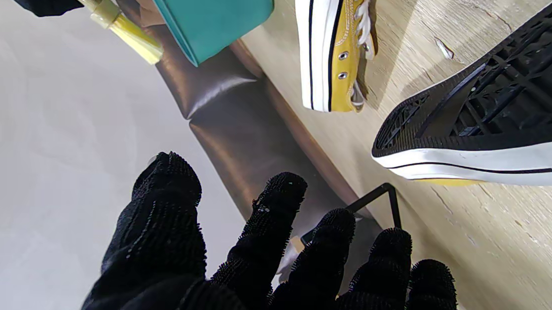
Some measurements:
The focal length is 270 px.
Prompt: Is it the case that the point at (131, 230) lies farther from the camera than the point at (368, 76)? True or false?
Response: False

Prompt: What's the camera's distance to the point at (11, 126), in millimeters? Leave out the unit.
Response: 621

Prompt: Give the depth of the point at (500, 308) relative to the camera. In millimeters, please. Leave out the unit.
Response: 305

